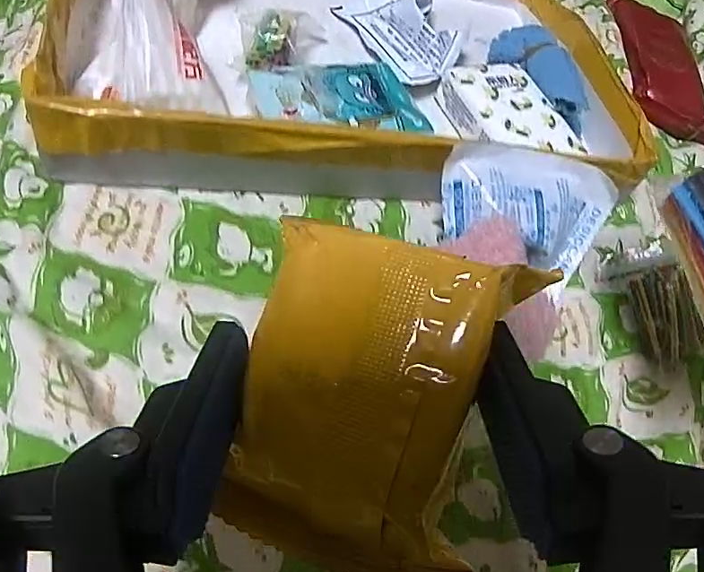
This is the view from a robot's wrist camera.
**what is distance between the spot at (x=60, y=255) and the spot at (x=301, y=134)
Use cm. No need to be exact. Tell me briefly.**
It comes to 10 cm.

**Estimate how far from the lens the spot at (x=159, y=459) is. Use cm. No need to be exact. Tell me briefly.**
The depth is 8 cm.

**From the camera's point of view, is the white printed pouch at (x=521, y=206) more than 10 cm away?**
yes

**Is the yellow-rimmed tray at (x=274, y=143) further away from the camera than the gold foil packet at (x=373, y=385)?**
yes

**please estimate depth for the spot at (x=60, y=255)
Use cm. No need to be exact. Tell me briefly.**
Its depth is about 19 cm.

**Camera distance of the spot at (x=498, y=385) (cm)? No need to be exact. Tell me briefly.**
10 cm or so.

